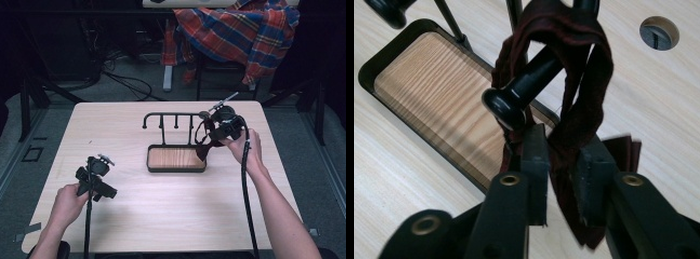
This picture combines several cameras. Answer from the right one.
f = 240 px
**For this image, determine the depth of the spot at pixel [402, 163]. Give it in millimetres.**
The depth is 249 mm.

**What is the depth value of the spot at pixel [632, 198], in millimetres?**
About 63 mm.

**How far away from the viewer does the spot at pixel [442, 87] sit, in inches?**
About 10.3 in.

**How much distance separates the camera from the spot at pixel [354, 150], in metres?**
Close to 0.253 m.

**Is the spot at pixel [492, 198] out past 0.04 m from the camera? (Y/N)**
Y

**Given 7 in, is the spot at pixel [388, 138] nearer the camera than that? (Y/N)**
N

